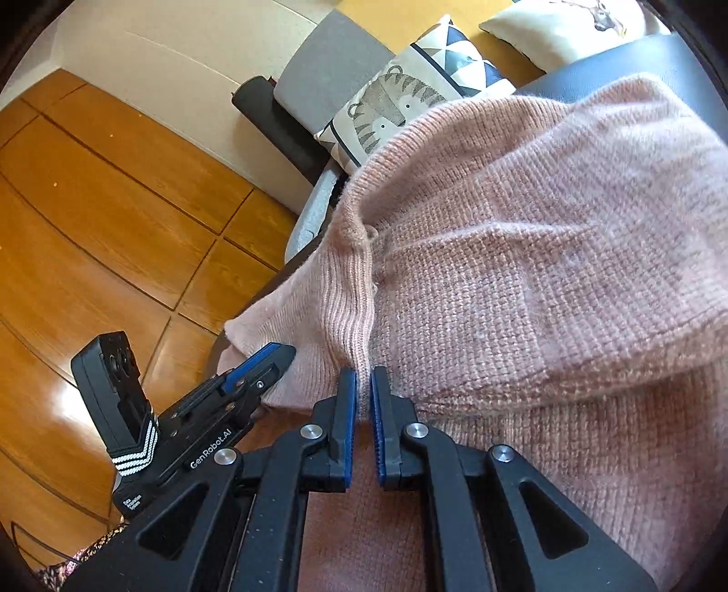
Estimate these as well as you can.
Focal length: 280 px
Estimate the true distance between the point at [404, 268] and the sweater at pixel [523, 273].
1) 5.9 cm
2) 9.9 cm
1) 5.9 cm
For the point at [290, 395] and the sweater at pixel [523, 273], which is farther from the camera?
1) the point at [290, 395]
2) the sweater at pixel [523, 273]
1) the point at [290, 395]
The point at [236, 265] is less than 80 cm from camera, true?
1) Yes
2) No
2) No
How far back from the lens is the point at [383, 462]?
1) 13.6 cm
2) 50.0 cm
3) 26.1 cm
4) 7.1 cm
4) 7.1 cm
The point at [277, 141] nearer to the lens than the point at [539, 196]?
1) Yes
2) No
2) No
